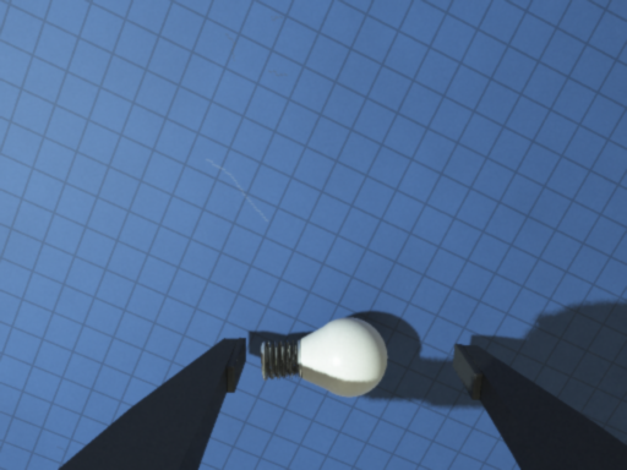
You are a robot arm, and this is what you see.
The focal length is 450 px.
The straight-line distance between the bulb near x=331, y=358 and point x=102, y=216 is 0.083 m.
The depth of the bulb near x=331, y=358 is 0.129 m.
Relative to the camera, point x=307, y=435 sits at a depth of 0.157 m.
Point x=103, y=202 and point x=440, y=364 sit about 0.122 m from each other.
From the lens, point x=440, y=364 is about 0.152 m away.
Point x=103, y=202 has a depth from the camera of 0.140 m.
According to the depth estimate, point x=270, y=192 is 0.140 m from the camera.
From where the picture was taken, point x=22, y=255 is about 0.143 m away.
